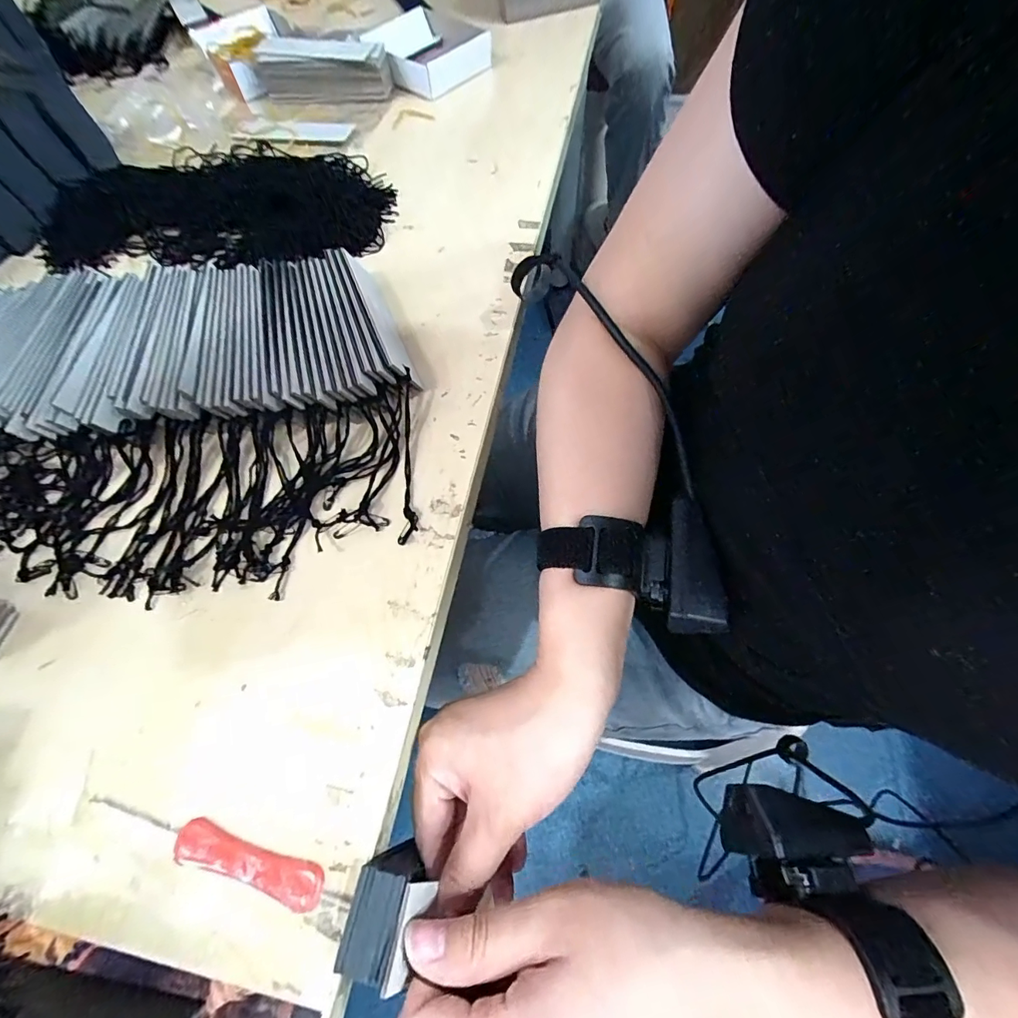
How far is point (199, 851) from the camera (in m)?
0.19
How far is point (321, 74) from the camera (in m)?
0.46
